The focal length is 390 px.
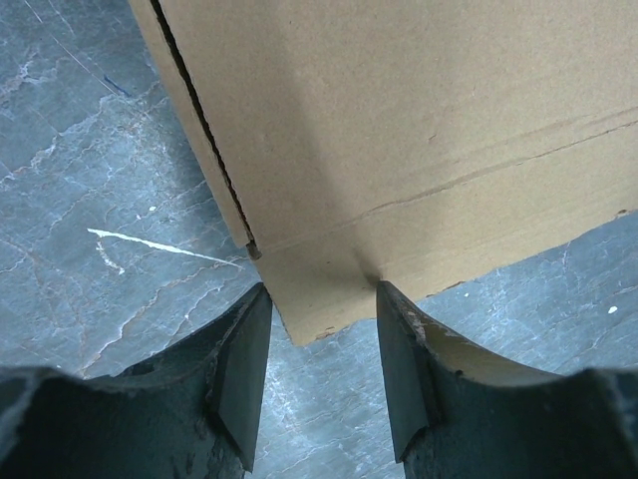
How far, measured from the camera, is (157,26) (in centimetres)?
8.7

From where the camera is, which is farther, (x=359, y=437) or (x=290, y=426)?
(x=359, y=437)

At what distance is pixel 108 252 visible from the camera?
172 millimetres

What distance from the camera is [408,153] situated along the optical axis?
0.115 meters

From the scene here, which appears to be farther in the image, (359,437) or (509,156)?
(359,437)

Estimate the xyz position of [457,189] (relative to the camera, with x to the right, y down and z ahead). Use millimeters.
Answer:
(43, -16, 126)

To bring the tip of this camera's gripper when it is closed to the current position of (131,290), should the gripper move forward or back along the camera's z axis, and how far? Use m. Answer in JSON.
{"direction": "forward", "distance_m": 0.034}

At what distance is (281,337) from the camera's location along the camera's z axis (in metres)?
0.220

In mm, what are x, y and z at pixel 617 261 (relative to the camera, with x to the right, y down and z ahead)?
(201, 16, 264)

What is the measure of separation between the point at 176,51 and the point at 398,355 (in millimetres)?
91

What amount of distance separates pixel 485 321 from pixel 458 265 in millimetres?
128

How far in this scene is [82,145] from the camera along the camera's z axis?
0.149 m

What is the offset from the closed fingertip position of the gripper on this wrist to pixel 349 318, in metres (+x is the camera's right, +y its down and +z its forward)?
(0.012, 0.012, 0.003)

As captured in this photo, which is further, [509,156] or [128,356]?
[128,356]

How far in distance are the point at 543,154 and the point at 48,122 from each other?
0.176 metres

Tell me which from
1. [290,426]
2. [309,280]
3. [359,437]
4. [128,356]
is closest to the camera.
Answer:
[309,280]

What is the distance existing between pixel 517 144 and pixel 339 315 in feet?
0.280

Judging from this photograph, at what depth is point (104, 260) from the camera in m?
0.173

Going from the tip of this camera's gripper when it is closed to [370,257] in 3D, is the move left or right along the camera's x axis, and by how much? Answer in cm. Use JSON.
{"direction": "right", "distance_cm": 1.8}

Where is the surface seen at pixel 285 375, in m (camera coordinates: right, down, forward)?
(-0.024, 0.082, 0.234)

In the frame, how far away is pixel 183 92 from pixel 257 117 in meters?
0.019

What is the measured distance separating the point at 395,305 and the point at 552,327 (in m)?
0.225

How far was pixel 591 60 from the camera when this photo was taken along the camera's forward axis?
0.112m

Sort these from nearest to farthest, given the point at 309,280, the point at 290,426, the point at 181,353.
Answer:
the point at 181,353, the point at 309,280, the point at 290,426

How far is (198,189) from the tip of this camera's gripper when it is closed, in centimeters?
6.9

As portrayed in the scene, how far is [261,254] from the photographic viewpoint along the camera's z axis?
0.401 feet

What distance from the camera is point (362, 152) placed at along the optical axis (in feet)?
0.365
